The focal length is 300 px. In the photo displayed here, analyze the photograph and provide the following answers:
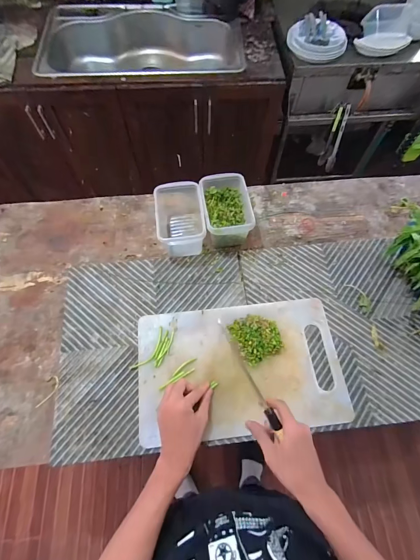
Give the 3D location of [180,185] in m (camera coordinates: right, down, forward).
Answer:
(-0.068, -0.216, 0.685)

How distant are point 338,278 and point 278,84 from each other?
0.86 metres

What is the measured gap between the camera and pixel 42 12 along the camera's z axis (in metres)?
1.31

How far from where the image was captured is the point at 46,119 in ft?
4.10

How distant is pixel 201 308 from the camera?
653 mm

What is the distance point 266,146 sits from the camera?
4.479 ft

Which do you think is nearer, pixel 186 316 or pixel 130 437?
pixel 130 437

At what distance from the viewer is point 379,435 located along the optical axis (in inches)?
54.76

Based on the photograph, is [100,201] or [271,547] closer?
[271,547]

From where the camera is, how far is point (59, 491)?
1.29 meters

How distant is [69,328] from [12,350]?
12.5cm

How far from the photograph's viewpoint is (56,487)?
4.249 ft

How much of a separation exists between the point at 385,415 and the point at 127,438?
0.48 metres

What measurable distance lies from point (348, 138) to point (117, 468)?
1967 mm

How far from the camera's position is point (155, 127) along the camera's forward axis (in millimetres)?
1330

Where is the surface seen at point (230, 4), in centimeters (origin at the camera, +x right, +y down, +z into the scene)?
(9.2, -122.2, 132.4)

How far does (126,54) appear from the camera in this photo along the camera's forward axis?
1454 mm

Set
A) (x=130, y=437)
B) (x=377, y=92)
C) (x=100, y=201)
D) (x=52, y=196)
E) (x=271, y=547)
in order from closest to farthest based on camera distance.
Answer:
(x=271, y=547), (x=130, y=437), (x=100, y=201), (x=377, y=92), (x=52, y=196)

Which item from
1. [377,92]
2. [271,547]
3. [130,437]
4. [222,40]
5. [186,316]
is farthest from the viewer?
[222,40]

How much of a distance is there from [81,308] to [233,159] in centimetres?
102.3

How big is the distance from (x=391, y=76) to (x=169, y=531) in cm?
164.1

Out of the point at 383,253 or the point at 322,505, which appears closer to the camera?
the point at 322,505

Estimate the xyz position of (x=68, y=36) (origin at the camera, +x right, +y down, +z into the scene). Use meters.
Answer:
(-0.626, -1.075, 1.315)
